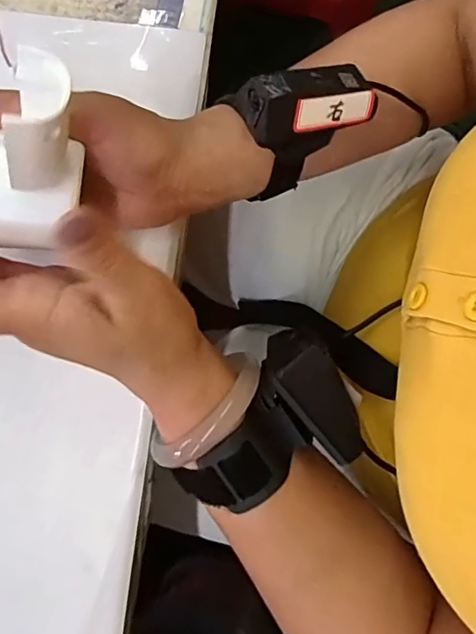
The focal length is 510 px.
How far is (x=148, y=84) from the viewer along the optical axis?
308 millimetres

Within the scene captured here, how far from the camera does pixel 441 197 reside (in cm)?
25.2

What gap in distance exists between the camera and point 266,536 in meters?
0.288

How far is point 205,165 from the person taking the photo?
0.855 ft

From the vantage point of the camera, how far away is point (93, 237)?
18.4 centimetres

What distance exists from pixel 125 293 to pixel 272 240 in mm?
279

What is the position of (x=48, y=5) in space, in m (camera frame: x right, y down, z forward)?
(-0.129, -0.213, 0.302)

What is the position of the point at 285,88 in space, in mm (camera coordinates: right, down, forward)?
(22, -108, 223)

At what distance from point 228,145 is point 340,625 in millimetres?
240

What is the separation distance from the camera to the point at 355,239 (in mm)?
428

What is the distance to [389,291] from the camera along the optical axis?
37.6cm

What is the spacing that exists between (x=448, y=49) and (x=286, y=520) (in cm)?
27.3

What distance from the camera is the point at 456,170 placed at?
0.814 ft

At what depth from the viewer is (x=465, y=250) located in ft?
0.781

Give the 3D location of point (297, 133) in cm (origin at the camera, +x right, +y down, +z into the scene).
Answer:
(2.9, -9.2, 24.1)

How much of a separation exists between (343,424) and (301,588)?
0.253 ft
